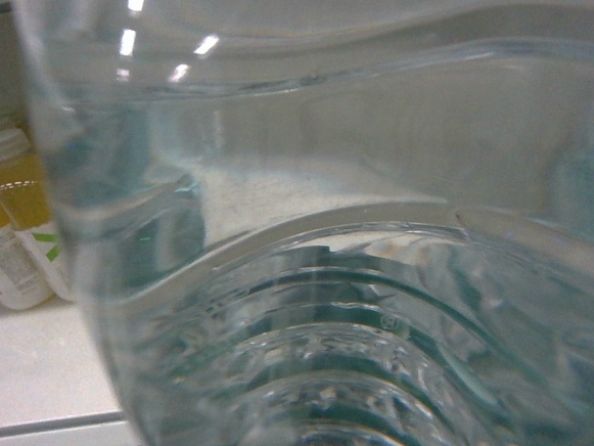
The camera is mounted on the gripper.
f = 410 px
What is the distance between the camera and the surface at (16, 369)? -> 14.7 inches
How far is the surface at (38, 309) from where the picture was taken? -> 17.5 inches
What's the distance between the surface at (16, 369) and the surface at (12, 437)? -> 3.1 inches
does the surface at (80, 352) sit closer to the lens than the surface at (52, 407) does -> nope
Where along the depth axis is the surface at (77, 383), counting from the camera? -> 13.7 inches
